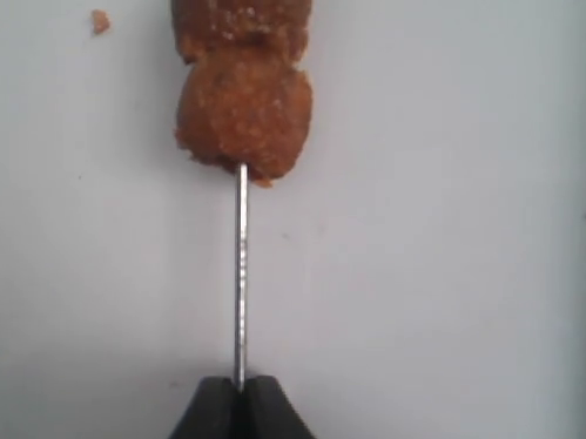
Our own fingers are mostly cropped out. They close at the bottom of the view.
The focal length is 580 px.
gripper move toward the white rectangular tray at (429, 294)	right: 3.4 cm; up: 3.0 cm; back: 0.4 cm
